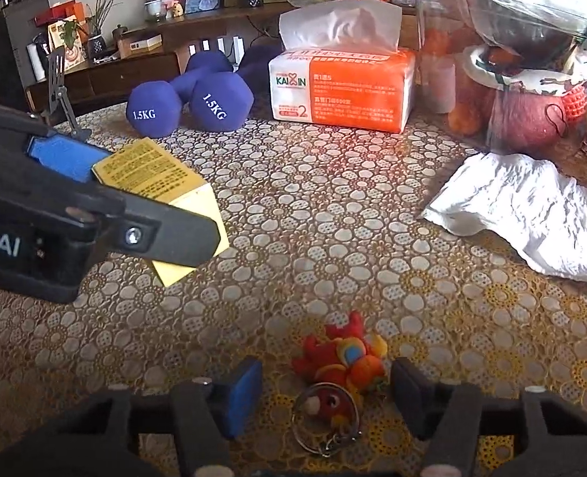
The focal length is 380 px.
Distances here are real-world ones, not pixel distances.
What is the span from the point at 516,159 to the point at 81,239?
1.069 feet

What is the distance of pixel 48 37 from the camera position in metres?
1.683

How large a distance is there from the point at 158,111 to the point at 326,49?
17.8cm

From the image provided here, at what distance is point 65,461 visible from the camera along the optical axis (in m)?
0.051

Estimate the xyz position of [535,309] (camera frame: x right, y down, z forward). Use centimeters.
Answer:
(13.2, 3.7, 17.9)

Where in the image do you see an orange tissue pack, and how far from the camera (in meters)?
(342, 88), 0.332 meters

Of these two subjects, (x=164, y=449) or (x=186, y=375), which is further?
(x=186, y=375)

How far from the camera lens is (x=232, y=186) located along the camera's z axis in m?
0.297

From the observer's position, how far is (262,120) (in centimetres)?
39.6

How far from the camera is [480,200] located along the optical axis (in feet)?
0.825

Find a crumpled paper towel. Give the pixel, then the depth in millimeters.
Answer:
(558, 227), 227 millimeters

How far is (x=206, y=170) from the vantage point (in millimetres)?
323

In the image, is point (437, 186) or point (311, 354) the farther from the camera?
point (437, 186)

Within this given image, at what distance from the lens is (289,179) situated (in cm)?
29.7

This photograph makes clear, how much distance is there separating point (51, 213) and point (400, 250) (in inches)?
7.72

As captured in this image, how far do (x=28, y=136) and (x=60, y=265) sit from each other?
11.1cm

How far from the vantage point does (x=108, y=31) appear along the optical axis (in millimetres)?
1855

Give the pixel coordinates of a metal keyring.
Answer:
(326,418)

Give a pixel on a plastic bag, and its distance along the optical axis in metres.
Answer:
(527, 77), 0.263 metres

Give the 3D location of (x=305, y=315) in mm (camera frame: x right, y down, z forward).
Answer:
(6, 39, 195)

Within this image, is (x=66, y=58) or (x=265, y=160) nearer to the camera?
(x=265, y=160)
